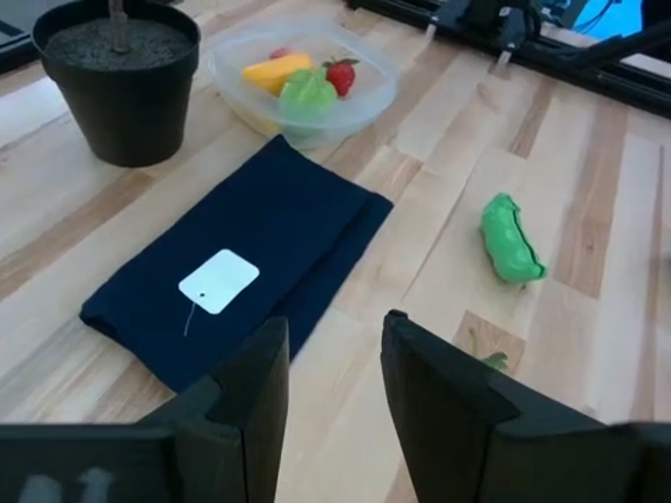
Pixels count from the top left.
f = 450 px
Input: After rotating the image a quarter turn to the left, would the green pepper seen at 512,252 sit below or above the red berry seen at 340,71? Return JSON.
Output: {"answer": "above"}
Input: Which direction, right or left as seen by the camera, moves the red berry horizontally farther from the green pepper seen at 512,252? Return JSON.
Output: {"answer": "left"}
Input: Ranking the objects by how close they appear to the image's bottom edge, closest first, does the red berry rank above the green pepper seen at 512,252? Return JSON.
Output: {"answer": "no"}
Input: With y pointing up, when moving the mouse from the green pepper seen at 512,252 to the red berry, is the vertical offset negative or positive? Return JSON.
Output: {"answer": "positive"}
